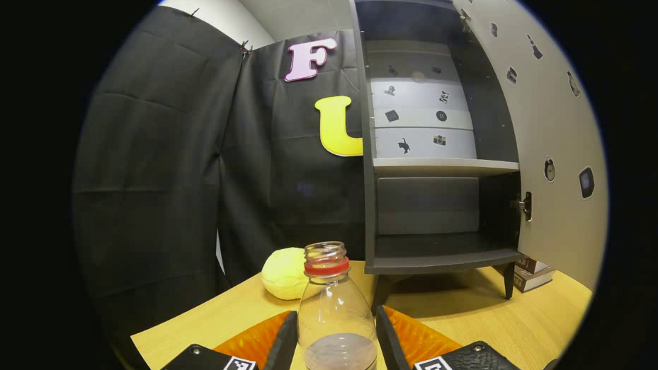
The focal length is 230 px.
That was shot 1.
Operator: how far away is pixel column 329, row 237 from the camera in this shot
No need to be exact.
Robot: 95 cm
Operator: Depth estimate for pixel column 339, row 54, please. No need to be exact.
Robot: 108 cm
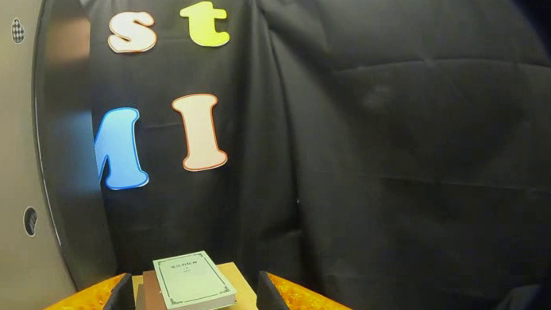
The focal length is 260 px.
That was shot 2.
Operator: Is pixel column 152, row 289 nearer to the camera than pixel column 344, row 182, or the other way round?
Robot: pixel column 152, row 289
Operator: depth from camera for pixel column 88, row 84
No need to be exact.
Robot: 51 cm
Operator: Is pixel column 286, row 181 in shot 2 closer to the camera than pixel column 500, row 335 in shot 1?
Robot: no
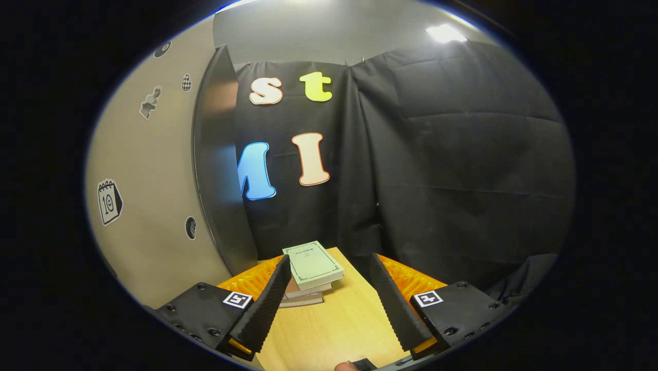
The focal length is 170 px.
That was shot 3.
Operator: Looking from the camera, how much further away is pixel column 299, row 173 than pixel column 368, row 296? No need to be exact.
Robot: 35 cm
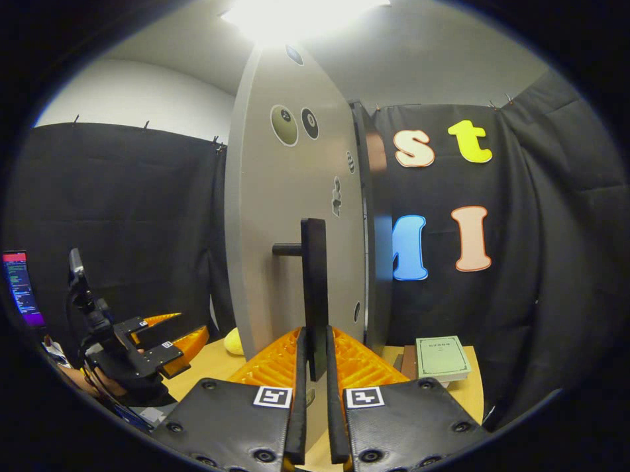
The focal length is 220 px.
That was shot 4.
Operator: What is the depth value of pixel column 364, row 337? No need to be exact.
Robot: 41 cm
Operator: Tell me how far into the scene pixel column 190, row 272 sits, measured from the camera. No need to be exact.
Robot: 102 cm
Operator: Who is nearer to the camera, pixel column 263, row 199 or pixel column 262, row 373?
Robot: pixel column 262, row 373
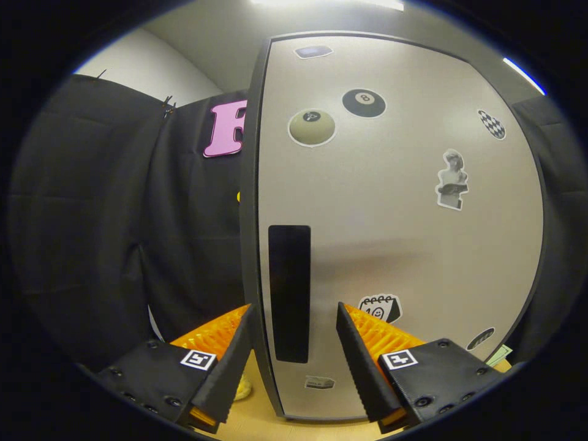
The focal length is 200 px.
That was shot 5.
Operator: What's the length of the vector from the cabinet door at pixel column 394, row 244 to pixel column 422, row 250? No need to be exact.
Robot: 3 cm
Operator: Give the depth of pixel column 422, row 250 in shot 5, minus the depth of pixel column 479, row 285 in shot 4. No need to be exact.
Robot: -50 cm
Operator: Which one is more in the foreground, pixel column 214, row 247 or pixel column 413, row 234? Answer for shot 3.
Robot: pixel column 214, row 247
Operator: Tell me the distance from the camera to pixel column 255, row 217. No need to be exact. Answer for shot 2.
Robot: 87 cm
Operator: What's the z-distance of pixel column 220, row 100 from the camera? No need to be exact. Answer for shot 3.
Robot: 31 cm
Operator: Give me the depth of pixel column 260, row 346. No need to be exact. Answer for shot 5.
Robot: 15 cm
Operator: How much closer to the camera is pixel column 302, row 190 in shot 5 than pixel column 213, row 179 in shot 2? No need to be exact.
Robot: 67 cm
